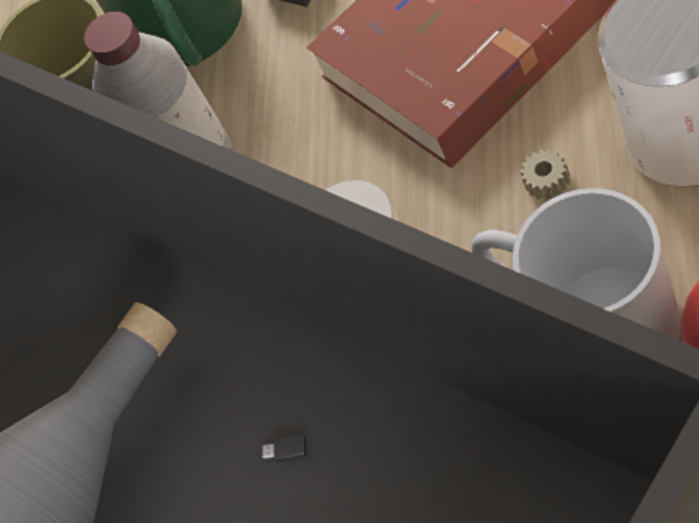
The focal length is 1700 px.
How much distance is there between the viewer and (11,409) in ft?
3.438

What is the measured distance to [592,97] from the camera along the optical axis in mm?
1044

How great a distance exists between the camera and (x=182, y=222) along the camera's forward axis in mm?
1000

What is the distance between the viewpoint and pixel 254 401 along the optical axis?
3.283 feet

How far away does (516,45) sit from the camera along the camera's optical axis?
3.409 feet

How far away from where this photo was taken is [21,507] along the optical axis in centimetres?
92.8

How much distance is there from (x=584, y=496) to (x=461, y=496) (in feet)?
0.224

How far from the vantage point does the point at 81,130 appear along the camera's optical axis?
95.8 cm

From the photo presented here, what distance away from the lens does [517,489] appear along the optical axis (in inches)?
36.39

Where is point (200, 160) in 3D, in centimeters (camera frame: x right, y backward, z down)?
(-7.7, -88.6, -5.3)

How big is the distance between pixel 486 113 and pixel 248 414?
0.768 feet

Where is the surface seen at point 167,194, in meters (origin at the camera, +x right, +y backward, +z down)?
(-0.103, -0.968, -0.038)

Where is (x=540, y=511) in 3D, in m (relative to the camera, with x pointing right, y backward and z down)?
(0.102, -0.914, 0.134)

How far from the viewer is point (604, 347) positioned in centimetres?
77.6
